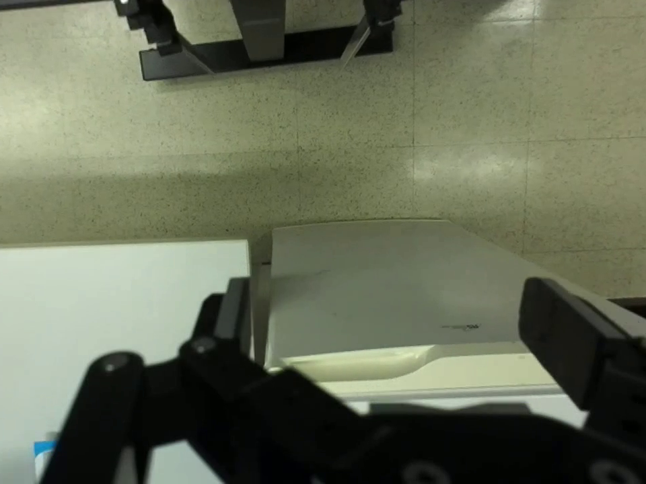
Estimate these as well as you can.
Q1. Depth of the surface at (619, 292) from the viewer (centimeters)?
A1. 149.4 centimeters

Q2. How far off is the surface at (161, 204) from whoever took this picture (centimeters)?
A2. 136.6 centimeters

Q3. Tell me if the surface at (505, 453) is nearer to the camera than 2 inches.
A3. no

